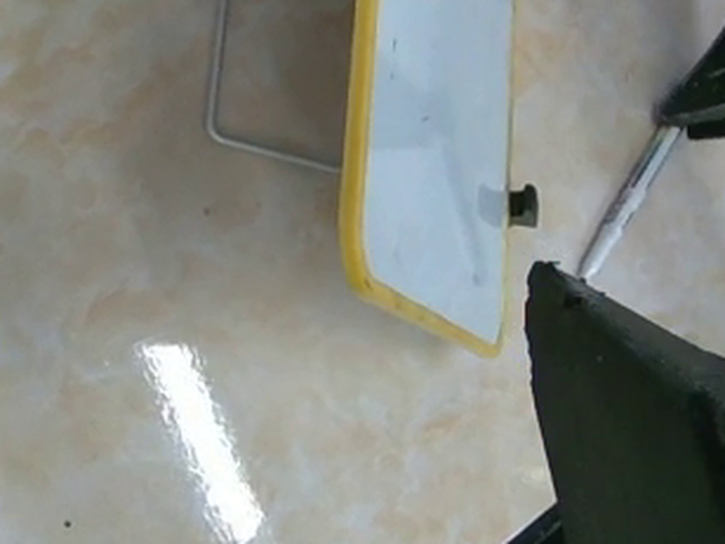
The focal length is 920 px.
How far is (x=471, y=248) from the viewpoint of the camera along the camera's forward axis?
1.225 ft

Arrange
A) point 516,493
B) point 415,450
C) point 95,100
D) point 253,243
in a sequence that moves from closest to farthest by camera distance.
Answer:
point 95,100 < point 253,243 < point 415,450 < point 516,493

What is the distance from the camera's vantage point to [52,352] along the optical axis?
13.25 inches

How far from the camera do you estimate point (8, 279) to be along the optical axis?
0.329 metres

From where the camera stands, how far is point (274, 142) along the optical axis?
1.321 ft

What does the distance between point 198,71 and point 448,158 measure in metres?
0.120

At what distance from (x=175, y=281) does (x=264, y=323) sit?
44mm

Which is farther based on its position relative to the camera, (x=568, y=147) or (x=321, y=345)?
(x=568, y=147)

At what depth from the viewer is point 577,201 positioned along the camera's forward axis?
0.510 meters

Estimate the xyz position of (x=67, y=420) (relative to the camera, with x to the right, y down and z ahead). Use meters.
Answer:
(-0.110, 0.055, 0.337)

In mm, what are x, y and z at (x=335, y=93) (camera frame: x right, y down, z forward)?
(-13, -83, 424)

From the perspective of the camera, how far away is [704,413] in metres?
0.101

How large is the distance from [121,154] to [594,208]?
27.2cm

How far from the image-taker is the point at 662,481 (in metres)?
0.106

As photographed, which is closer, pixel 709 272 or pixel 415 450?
pixel 415 450

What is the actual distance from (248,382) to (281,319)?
3.1 centimetres

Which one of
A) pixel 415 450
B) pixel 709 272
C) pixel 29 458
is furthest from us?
pixel 709 272

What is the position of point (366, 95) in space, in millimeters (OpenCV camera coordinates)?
(1, -49, 251)

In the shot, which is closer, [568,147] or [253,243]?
[253,243]

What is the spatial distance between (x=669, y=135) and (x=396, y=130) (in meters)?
0.331

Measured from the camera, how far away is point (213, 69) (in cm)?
38.7

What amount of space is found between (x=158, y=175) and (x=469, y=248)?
128 millimetres

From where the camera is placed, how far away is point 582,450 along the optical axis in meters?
0.130
